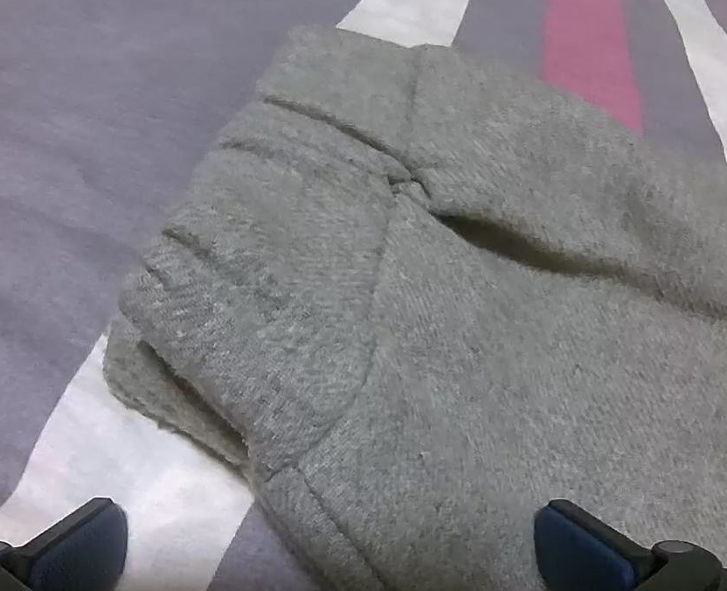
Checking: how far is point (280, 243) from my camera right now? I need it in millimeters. About 149 millimeters.
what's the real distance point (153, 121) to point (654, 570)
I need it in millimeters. roughly 186 millimeters
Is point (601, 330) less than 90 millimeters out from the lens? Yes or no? No.
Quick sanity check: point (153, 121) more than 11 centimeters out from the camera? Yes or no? Yes.
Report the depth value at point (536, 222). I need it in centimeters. 17.8 centimeters or so.
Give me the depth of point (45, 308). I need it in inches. Point (45, 308) sits about 5.7 inches away.
